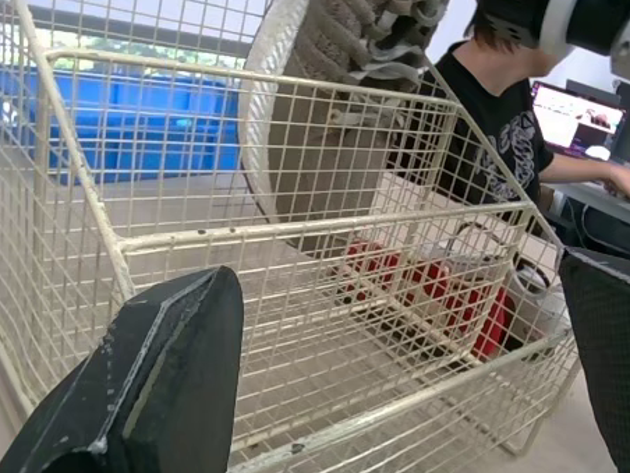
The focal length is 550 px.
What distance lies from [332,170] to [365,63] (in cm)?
6.1

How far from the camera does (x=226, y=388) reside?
0.086 m

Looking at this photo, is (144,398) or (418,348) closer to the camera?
(144,398)

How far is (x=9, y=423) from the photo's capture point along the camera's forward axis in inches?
9.85

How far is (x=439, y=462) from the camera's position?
293 mm

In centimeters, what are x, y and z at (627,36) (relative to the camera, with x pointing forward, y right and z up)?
(24.5, 14.4, 9.2)

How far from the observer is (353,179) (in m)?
0.333

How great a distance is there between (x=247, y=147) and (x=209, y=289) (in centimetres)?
19.0

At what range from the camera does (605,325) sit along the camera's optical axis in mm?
80

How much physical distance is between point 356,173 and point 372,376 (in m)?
0.131

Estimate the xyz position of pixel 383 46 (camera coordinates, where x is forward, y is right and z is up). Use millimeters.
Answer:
(287, 37, 99)

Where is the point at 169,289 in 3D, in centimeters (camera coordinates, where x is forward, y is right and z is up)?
(8.2, -2.1, -0.8)

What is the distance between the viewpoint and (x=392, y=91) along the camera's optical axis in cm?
30.8

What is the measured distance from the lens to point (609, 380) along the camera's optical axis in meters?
0.078

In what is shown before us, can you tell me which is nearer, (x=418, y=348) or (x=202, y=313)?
(x=202, y=313)

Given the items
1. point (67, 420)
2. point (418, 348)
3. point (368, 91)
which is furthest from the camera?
point (418, 348)

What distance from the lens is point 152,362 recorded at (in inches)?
2.57

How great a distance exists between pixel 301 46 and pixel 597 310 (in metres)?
0.214

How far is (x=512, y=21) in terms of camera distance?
0.903ft

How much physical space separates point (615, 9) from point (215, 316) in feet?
0.833

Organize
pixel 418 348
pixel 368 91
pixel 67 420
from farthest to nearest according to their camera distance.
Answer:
1. pixel 418 348
2. pixel 368 91
3. pixel 67 420

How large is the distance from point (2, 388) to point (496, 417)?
0.270 m

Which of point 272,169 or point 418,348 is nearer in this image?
point 272,169
